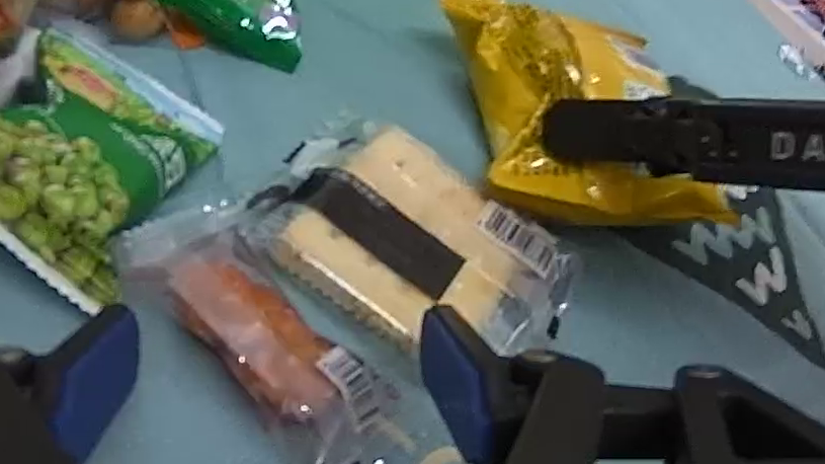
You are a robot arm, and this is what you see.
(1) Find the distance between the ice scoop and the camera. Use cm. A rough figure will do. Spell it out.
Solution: not in view
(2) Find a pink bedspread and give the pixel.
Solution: not in this picture
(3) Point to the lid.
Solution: no lid in this image
(4) i need the depth for the green pea pack
Use cm. A rough figure will do. Spell it out.
Solution: sixteen centimetres
(5) Depth estimate for the orange snack at pixel (256, 345), please. Use cm. A rough figure will do. Spell it out.
Solution: sixteen centimetres
(6) Check whether the camera can see a wrapped wafer pack.
Solution: yes
